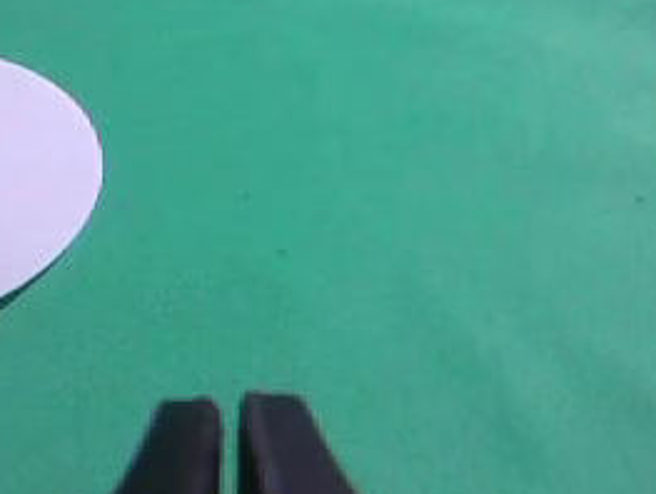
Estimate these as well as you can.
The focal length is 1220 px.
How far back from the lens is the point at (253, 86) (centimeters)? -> 36.0cm.
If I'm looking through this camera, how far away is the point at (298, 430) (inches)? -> 4.3in.
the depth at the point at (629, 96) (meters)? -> 0.343m.
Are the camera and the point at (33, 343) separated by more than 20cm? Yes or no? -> Yes.
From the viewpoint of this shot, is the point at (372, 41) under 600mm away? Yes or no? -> Yes.
